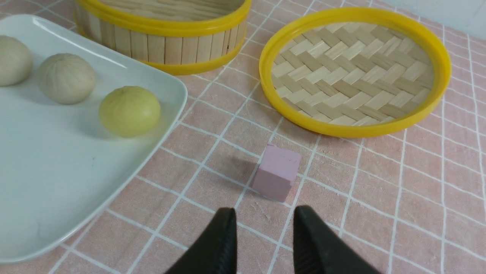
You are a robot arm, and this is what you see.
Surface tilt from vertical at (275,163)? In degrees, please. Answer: 89°
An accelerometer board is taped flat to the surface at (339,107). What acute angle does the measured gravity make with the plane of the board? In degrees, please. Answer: 73°
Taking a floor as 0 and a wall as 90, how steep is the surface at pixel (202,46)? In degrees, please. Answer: 90°
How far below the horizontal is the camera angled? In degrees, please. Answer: 47°
